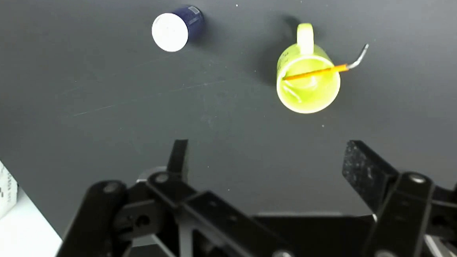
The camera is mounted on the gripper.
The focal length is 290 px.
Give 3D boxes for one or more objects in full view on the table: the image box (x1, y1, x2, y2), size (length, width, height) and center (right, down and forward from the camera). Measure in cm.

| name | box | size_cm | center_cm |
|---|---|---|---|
| yellow-green mug | [276, 23, 340, 113] | [11.8, 8.5, 9.7] | [11.2, -9.5, 45.5] |

